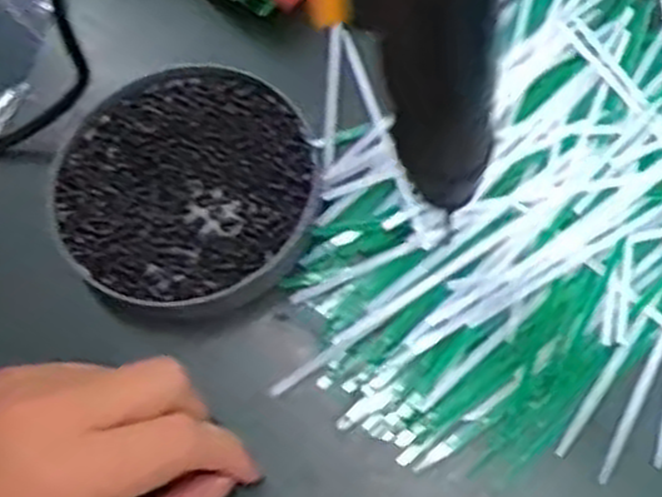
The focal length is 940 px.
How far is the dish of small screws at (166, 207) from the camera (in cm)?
40.8
